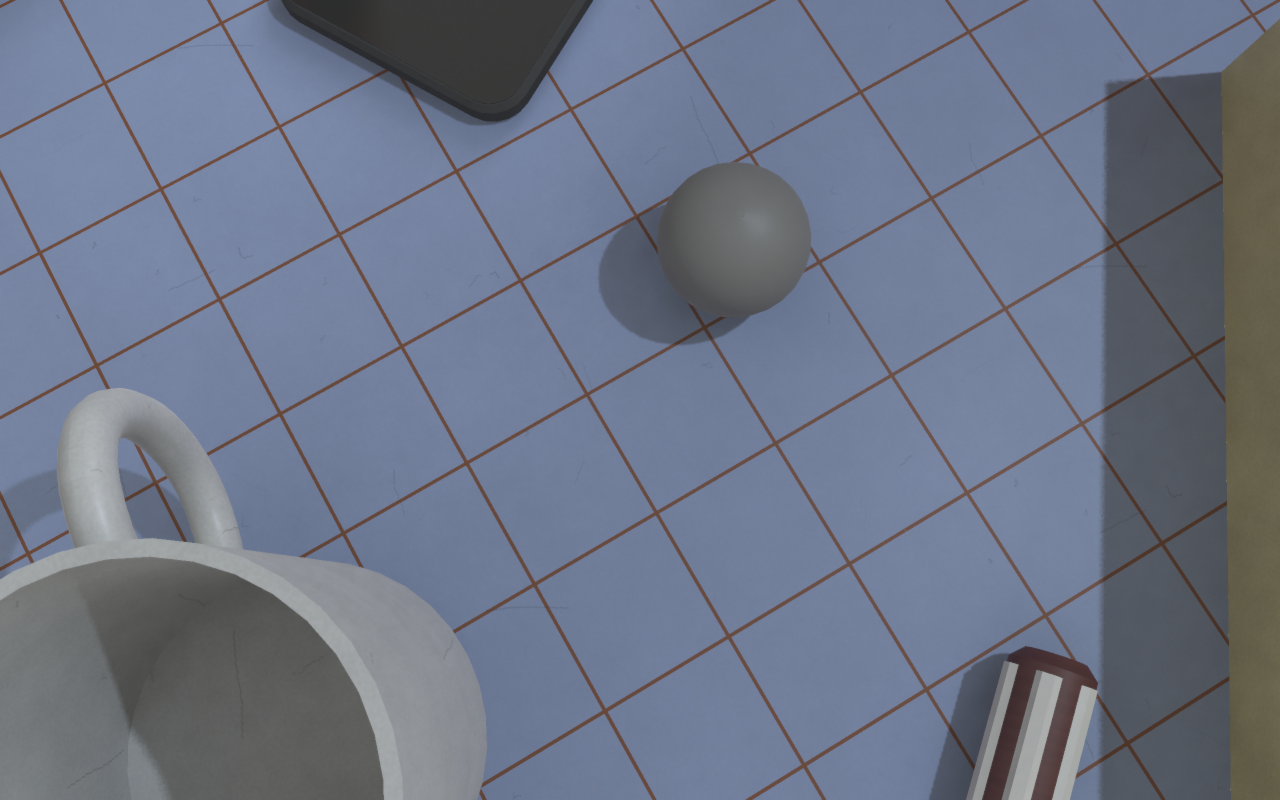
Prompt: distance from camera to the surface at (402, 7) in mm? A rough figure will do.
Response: 289

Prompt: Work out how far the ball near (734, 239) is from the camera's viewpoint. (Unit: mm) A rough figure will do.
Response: 247

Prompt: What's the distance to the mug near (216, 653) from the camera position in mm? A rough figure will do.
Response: 262

